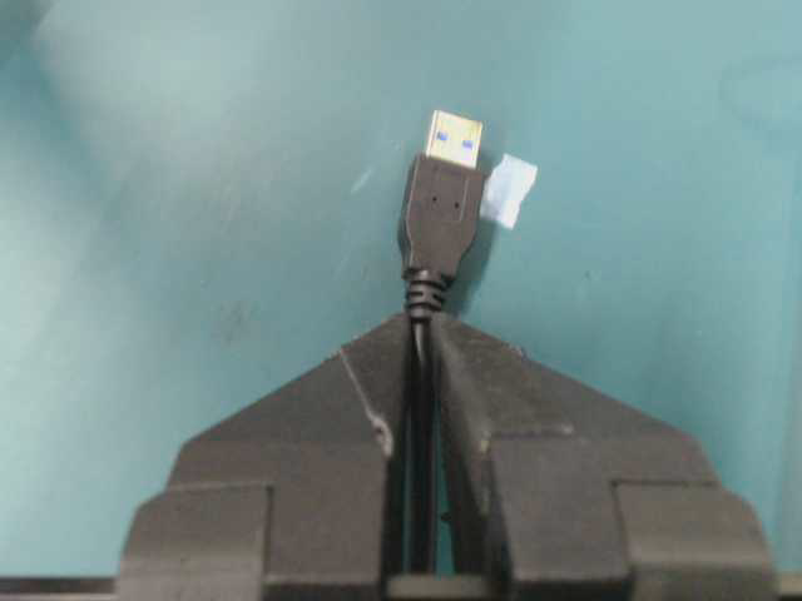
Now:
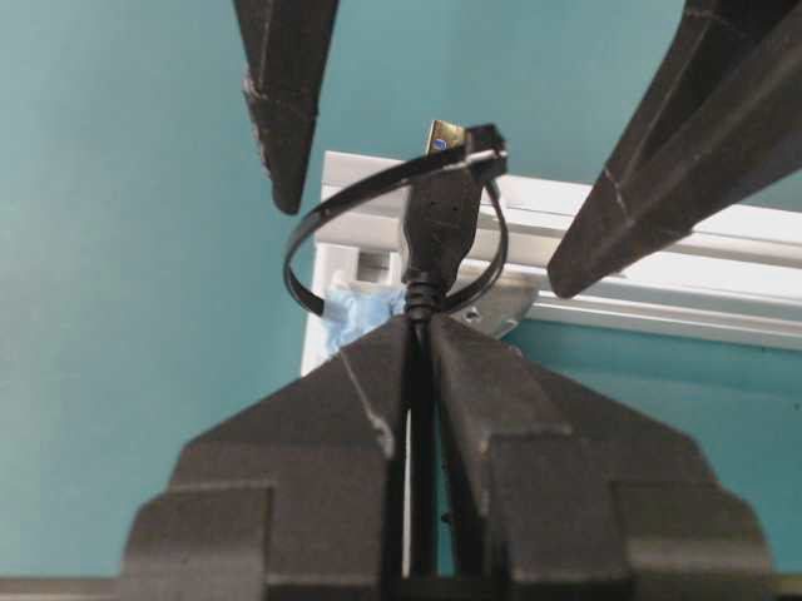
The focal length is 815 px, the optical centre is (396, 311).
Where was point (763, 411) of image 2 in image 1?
out of view
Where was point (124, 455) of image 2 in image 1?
[703, 62]
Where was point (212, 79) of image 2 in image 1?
out of view
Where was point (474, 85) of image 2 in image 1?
out of view
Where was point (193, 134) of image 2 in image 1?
out of view
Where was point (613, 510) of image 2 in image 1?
on the gripper
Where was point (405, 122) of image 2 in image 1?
out of view
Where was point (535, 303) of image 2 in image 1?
out of view
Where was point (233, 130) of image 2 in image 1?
out of view
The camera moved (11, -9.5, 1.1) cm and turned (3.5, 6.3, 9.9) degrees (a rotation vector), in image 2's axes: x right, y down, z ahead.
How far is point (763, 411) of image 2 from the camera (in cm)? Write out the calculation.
Same point in image 1: out of view, so can't triangulate
Depth by eye ≈ 22.8 cm
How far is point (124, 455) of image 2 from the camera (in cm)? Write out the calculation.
Same point in image 1: (703, 62)
Lens distortion: small
With the camera's turn undone = (703, 62) rotated by (-3.5, -6.3, -9.9) degrees = (560, 83)
Shift in x = 560 − 124 = 436 px
Pixels from centre = 560 − 396 = 164 px
Depth = (focal length × move right − pixels from centre × move ahead) / shift = (815 × 11 − 164 × 1.1) / 436 = (8965 − 180.4) / 436 = 8784.6 / 436 = 20.1 cm
